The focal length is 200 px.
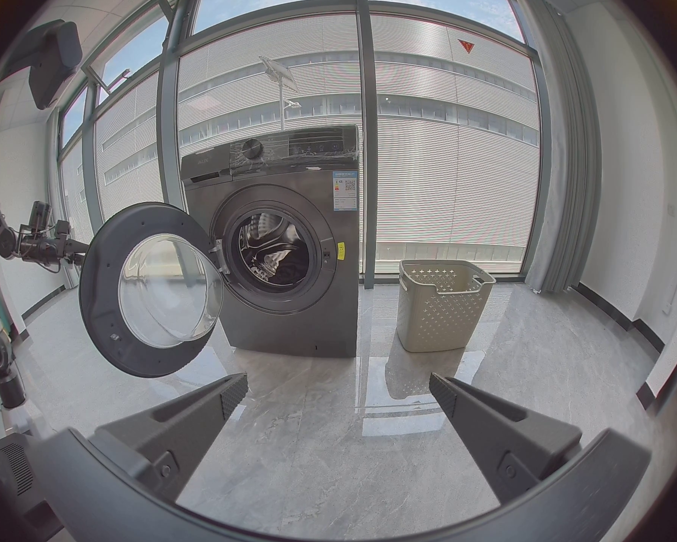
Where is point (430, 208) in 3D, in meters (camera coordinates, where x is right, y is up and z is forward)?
(0.618, 0.421, 1.226)

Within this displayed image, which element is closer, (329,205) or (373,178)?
(329,205)

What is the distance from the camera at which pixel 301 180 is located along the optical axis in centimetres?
51.1

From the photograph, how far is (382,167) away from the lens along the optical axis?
112.2cm

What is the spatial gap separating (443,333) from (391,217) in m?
0.810

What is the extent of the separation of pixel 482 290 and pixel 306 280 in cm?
66.8

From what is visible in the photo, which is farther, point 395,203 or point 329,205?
point 395,203

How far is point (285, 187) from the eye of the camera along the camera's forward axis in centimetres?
52.4

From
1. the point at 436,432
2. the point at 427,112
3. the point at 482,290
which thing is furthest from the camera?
the point at 427,112

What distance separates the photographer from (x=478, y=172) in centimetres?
109.0

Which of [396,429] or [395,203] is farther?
[395,203]

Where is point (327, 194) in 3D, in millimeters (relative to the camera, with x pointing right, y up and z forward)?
(-29, 212, 525)

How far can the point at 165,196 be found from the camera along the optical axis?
1.113m

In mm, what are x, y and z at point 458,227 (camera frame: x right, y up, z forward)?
(866, 316, 1275)

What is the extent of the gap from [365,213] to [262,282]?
76.5 centimetres

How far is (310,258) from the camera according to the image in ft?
2.001

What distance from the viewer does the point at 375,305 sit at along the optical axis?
1172mm

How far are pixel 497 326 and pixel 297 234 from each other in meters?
1.151

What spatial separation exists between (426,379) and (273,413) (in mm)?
581

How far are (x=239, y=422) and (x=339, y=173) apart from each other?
84.2 centimetres

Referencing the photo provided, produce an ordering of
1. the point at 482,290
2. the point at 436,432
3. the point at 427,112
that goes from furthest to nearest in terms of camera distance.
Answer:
the point at 427,112 > the point at 482,290 > the point at 436,432

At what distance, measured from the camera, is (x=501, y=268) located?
1.404 metres

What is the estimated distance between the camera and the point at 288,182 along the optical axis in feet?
1.686
